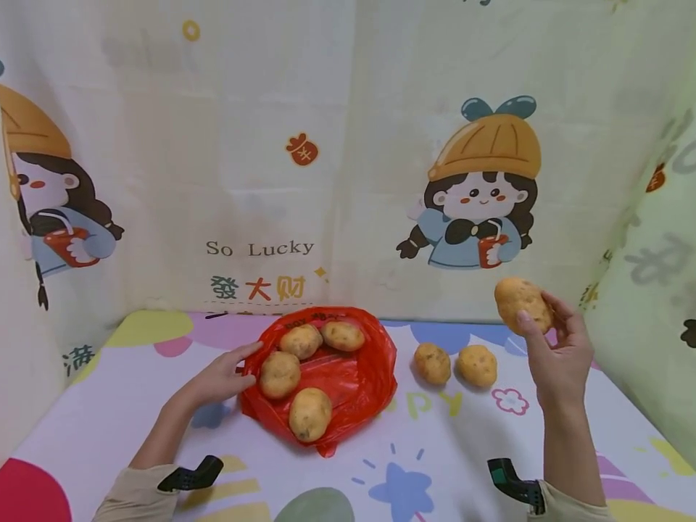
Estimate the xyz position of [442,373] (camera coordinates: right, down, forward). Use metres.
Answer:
(0.167, 0.222, 0.603)

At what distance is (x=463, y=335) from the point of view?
0.798 meters

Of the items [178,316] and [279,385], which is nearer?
[279,385]

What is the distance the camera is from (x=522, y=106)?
1.938 ft

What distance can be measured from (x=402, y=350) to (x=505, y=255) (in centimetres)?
31.8

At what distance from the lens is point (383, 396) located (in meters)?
0.561

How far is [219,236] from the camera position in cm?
62.9

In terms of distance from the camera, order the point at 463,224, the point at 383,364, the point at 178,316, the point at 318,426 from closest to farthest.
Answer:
the point at 318,426, the point at 383,364, the point at 463,224, the point at 178,316

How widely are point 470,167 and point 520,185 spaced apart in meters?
0.119

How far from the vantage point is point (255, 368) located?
0.570 metres

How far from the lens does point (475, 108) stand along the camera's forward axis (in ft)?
1.928

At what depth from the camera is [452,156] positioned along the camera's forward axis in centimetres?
62.4

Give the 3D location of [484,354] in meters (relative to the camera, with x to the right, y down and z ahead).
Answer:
(0.252, 0.195, 0.635)

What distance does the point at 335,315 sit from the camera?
0.677 metres

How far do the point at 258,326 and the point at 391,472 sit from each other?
39.4 centimetres

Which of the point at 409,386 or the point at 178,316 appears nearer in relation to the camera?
the point at 409,386

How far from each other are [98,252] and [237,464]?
476 millimetres

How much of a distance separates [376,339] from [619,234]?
0.567 m

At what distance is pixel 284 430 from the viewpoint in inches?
19.13

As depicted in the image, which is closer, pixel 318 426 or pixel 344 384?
pixel 318 426

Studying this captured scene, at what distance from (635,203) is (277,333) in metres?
0.755

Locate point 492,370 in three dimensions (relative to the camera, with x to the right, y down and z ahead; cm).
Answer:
(26.2, 22.1, 62.0)

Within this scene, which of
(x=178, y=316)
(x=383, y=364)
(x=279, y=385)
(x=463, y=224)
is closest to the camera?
(x=279, y=385)
